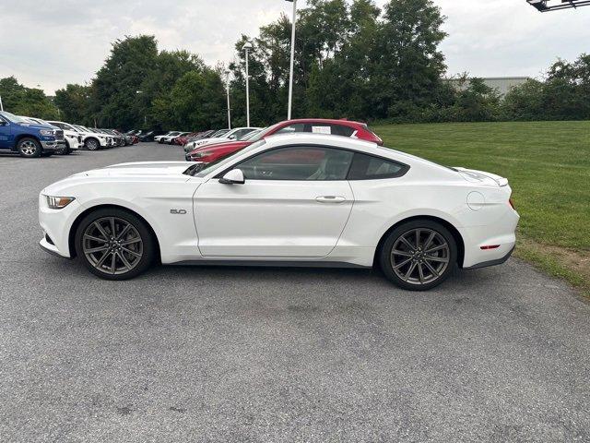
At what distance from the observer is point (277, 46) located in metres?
56.5

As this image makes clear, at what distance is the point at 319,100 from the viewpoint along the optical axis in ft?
165

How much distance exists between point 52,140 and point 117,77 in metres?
67.3

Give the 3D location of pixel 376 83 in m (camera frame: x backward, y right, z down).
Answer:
(-47.34, 9.31, -15.72)

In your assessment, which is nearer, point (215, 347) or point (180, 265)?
point (215, 347)

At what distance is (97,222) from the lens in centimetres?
400

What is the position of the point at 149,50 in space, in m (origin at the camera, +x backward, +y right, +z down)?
(-78.94, -27.62, -32.53)

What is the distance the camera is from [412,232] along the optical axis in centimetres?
407

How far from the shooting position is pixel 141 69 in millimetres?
73562

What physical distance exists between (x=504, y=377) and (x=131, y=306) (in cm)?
293

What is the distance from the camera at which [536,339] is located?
3.28 metres

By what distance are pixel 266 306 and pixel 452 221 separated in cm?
195

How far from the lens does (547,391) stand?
262cm

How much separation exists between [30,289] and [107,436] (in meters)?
2.28

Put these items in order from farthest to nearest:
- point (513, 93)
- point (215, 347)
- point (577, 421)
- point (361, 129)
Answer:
point (513, 93), point (361, 129), point (215, 347), point (577, 421)

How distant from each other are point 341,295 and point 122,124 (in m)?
78.3

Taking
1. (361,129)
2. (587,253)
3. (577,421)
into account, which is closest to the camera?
(577,421)

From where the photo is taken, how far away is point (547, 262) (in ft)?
16.4

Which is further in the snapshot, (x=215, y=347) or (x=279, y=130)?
(x=279, y=130)

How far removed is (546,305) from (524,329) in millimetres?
680

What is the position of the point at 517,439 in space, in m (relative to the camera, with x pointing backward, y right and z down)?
(-2.21, 1.19, 1.16)

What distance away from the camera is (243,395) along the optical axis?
2490mm

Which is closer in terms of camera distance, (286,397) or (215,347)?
(286,397)
